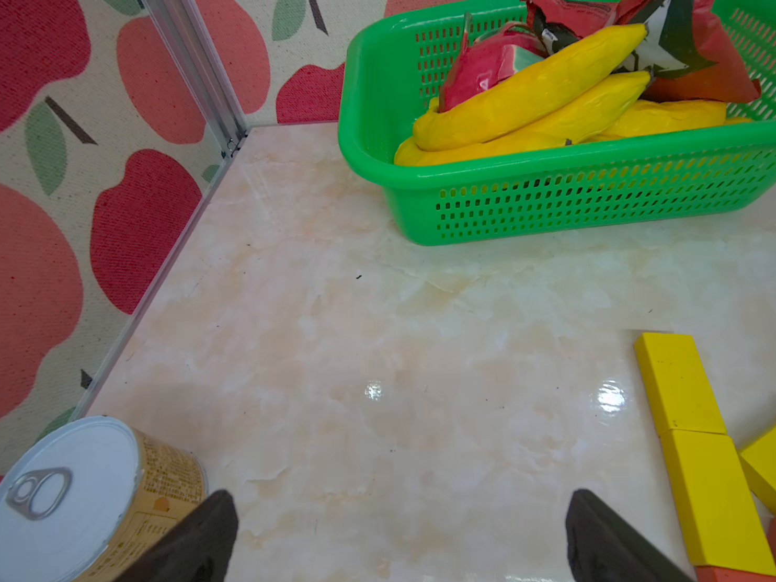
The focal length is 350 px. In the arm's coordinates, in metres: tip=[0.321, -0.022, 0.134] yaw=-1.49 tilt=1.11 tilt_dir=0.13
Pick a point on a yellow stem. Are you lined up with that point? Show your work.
Yellow stem: at (696, 434)
Going straight down, the gripper lands at: (428, 546)
Gap right in the image ≈ 0.154 m
Gap up in the image ≈ 0.047 m
Image right, in the arm's axes = (cos(yaw), sin(yaw)) = (cos(-1.49), sin(-1.49)) = (0.081, -0.997)
Image up, in the arm's axes = (-sin(yaw), cos(yaw)) = (0.997, 0.081)
Move = gap right × image right + gap up × image up = 0.154 × (0.081, -0.997) + 0.047 × (0.997, 0.081) = (0.059, -0.150) m
Goal = tip + move = (0.321, -0.022) + (0.059, -0.150) = (0.380, -0.172) m
Distance to move = √(0.059² + (-0.150)²) = 0.161 m
Lined up (within 0.02 m)? 0.161 ≥ 0.02, so no
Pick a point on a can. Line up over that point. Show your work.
Can: at (71, 505)
Going straight down, the gripper lands at: (428, 546)
Gap right in the image ≈ -0.164 m
Gap up in the image ≈ 0.012 m
Image right, in the arm's axes = (cos(yaw), sin(yaw)) = (cos(-1.49), sin(-1.49)) = (0.081, -0.997)
Image up, in the arm's axes = (-sin(yaw), cos(yaw)) = (0.997, 0.081)
Move = gap right × image right + gap up × image up = -0.164 × (0.081, -0.997) + 0.012 × (0.997, 0.081) = (-0.001, 0.164) m
Goal = tip + move = (0.321, -0.022) + (-0.001, 0.164) = (0.320, 0.142) m
Distance to move = √((-0.001)² + 0.164²) = 0.164 m
Lined up before the move (within 0.02 m)? 0.164 ≥ 0.02, so no
